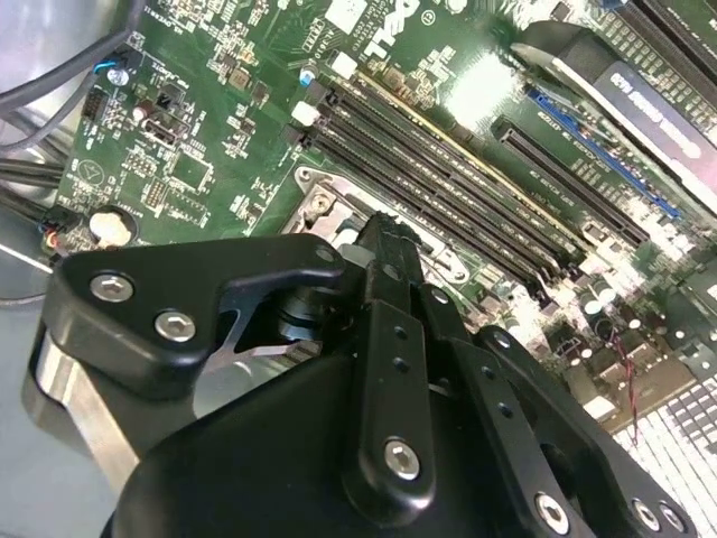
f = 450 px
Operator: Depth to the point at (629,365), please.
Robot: 24 cm.
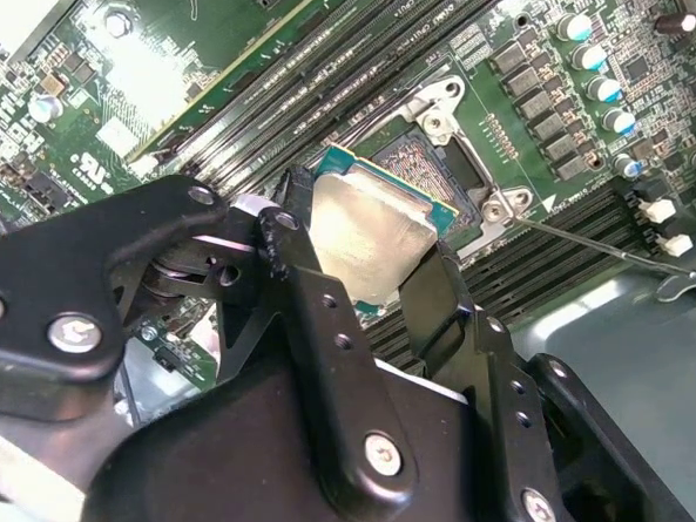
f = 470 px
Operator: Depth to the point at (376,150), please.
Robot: 19 cm.
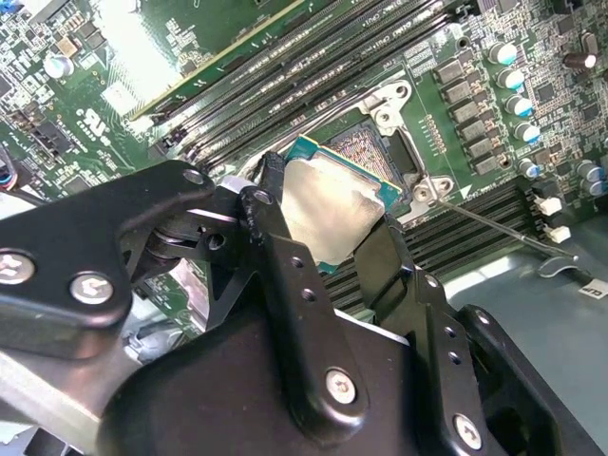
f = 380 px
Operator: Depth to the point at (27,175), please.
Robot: 20 cm.
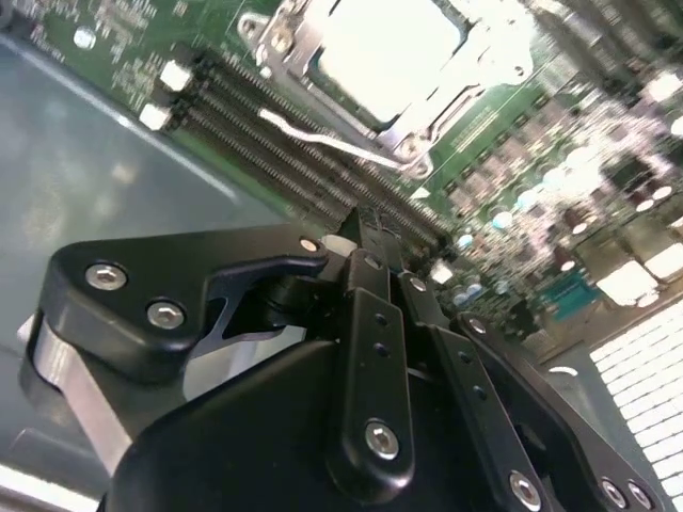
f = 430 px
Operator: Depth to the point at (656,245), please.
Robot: 19 cm.
